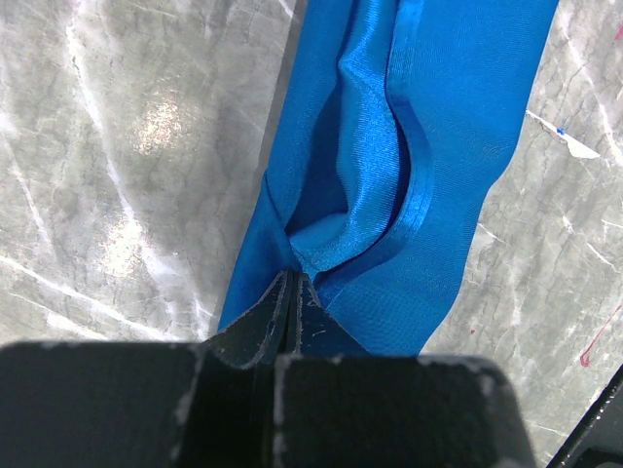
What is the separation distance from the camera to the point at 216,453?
4.5cm

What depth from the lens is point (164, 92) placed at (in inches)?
4.95

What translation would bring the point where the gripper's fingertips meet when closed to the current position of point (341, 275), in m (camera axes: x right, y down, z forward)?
(0.018, -0.002, 0.002)

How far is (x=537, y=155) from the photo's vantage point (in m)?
0.164

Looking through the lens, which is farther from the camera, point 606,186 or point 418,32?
point 606,186

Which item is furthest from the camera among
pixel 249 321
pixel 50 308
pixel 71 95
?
pixel 50 308

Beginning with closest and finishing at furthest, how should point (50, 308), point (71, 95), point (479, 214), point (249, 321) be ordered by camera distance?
point (249, 321), point (71, 95), point (50, 308), point (479, 214)

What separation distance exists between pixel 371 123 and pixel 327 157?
0.020m

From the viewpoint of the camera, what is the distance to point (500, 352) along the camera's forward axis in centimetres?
19.9

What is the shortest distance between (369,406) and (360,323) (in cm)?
13.2

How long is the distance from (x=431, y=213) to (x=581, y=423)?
7.62 inches

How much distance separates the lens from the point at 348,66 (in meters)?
0.129

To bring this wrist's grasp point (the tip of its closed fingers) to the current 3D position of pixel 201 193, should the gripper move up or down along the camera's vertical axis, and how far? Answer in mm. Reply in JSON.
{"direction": "up", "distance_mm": 33}

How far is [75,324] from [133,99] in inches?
3.45

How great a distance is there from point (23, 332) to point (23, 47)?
0.329 feet

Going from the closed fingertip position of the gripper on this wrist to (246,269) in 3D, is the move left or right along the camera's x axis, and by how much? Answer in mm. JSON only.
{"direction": "left", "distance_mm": 18}

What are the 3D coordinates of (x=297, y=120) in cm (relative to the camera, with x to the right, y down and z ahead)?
(-0.4, -4.0, 13.3)

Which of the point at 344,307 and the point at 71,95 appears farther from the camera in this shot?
the point at 344,307

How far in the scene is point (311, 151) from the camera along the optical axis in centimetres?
13.6

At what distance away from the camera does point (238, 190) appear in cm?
14.2

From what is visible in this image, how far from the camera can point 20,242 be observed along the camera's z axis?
0.132m

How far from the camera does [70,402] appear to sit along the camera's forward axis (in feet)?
0.102

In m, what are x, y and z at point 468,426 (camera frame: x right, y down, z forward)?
(0.012, 0.015, 0.030)

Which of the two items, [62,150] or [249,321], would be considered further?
[62,150]

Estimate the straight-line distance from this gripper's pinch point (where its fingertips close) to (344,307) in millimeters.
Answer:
24

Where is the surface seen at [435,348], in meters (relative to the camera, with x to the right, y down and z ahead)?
(0.062, 0.056, 0.188)
